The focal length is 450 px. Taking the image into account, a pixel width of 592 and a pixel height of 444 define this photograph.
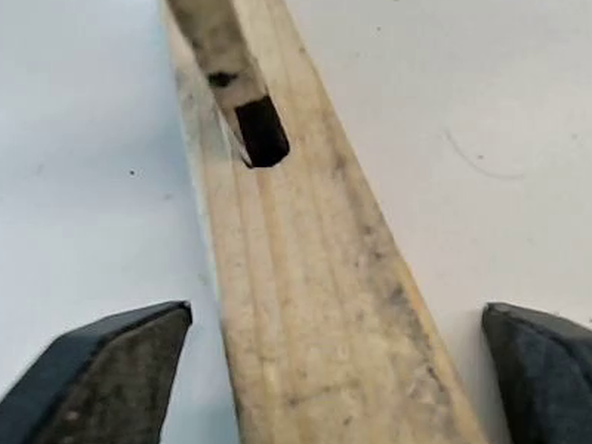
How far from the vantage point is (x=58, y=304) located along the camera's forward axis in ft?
0.376

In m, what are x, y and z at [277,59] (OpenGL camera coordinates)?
(-0.004, 0.040, -0.119)

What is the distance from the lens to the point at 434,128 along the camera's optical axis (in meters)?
0.125

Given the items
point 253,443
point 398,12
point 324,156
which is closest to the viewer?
point 253,443

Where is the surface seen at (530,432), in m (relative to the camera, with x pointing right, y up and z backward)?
(0.041, -0.037, -0.072)

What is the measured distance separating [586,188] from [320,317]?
76mm

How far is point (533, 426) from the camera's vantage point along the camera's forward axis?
7.2cm

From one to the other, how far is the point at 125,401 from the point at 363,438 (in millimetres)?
39

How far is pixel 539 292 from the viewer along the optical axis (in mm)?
96

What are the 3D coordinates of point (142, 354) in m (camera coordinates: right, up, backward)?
(-0.027, -0.024, -0.079)

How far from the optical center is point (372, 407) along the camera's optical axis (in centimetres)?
6.8

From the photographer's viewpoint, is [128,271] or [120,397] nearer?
[120,397]

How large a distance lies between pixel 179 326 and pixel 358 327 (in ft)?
0.124

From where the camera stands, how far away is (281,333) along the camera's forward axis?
0.257 ft

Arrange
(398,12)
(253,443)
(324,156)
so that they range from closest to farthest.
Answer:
1. (253,443)
2. (324,156)
3. (398,12)

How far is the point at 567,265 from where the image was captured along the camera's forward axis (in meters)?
0.097

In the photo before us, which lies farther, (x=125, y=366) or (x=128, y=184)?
(x=128, y=184)

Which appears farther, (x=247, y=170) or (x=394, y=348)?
(x=247, y=170)

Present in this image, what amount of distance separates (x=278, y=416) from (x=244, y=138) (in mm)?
56

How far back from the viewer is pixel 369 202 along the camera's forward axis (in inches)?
3.58

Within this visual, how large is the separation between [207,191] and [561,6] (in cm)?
12.3

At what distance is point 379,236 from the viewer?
3.40 inches
